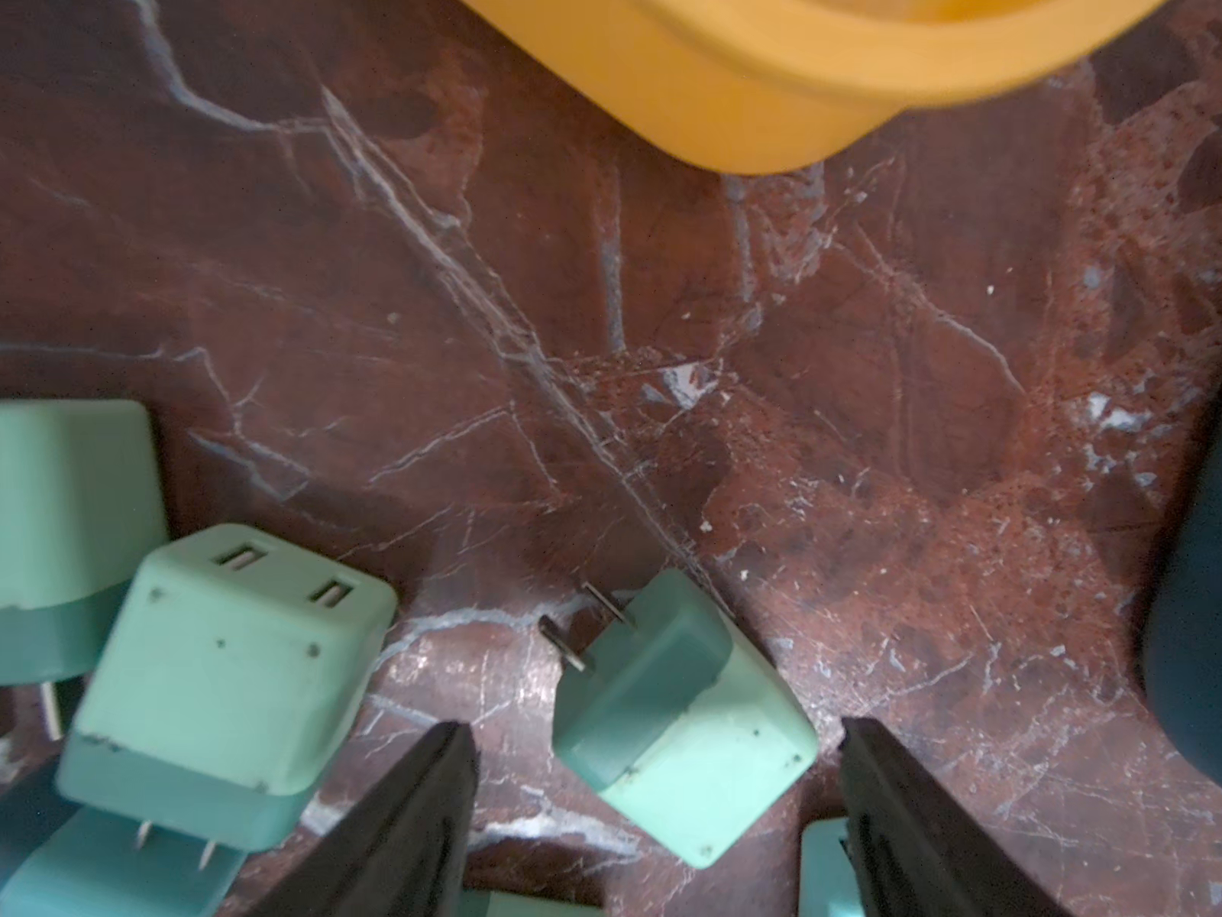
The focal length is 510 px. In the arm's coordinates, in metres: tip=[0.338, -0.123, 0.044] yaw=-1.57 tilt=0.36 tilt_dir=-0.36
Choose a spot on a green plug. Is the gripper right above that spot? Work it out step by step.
Green plug: pixel (681, 727)
Where the gripper would land: (650, 719)
Gap right in the picture ≈ 0.006 m
Gap up in the picture ≈ -0.003 m
Picture right, in the arm's axes = (cos(yaw), sin(yaw)) = (cos(-1.57), sin(-1.57)) = (0.001, -1.000)
Picture up, in the arm's axes = (-sin(yaw), cos(yaw)) = (1.000, 0.001)
Move = gap right × picture right + gap up × picture up = 0.006 × (0.001, -1.000) + (-0.003) × (1.000, 0.001) = (-0.003, -0.006) m
Target = tip + move = (0.338, -0.123) + (-0.003, -0.006) = (0.335, -0.129) m
Length of the move = √((-0.003)² + (-0.006)²) = 0.007 m
Lined up (within 0.02 m)? 0.007 < 0.02, so yes
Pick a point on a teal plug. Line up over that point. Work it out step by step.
Teal plug: pixel (44, 523)
Where the gripper would land: (650, 719)
Gap right in the picture ≈ -0.103 m
Gap up in the picture ≈ 0.041 m
Picture right, in the arm's axes = (cos(yaw), sin(yaw)) = (cos(-1.57), sin(-1.57)) = (0.001, -1.000)
Picture up, in the arm's axes = (-sin(yaw), cos(yaw)) = (1.000, 0.001)
Move = gap right × picture right + gap up × picture up = -0.103 × (0.001, -1.000) + 0.041 × (1.000, 0.001) = (0.041, 0.103) m
Target = tip + move = (0.338, -0.123) + (0.041, 0.103) = (0.379, -0.020) m
Length of the move = √(0.041² + 0.103²) = 0.111 m
Lined up before moving (within 0.02 m)? 0.111 ≥ 0.02, so no
